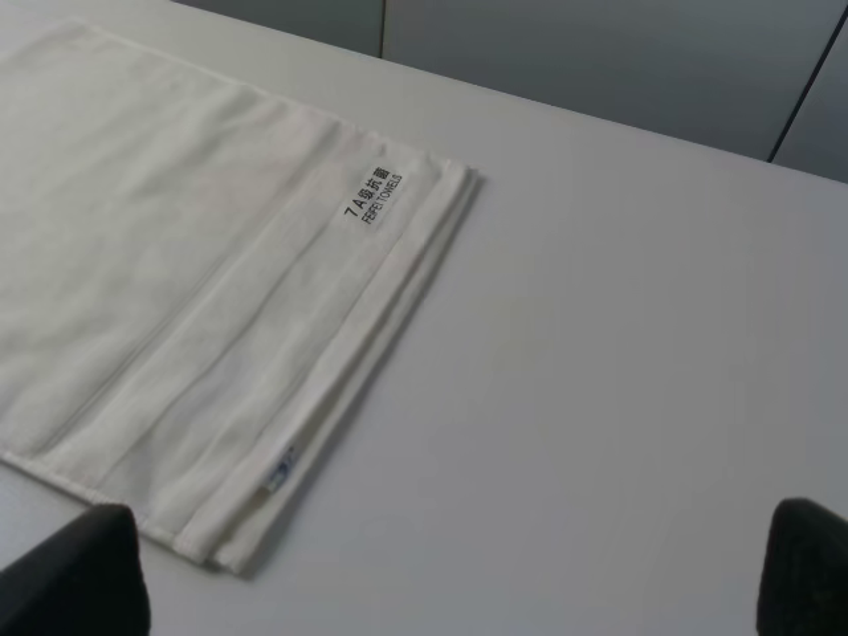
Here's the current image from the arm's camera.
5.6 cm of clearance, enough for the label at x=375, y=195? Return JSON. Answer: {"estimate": true}
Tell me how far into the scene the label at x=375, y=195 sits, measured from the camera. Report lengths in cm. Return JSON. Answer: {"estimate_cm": 52.1}
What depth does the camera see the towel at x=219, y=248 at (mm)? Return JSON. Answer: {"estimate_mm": 477}
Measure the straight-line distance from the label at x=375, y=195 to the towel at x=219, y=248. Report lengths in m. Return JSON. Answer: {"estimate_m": 0.107}
